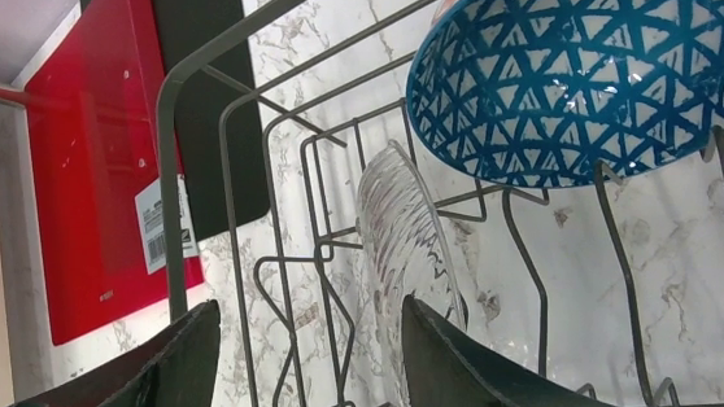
Input: Does the ray from the fingers go within 4cm of the bowl at pixel (570, 56)? Write 1 for yes and 0 for no.
Output: 0
Input: How far across, left or right, is the dish rack at pixel (662, 399) from the jaws? Measure in centimetres. A rough figure will do. Tell me briefly.
Output: About 15cm to the right.
Input: Is the bowl at pixel (570, 56) beyond where the jaws end up after a 7cm advance along their pointing direction? Write 1 for yes and 0 for no.
Output: 1
Input: In this picture, how far from the camera is the dish rack at pixel (662, 399)? Measure in centimetres. A rough figure will do. Tell me briefly.
Output: Somewhere near 22cm.
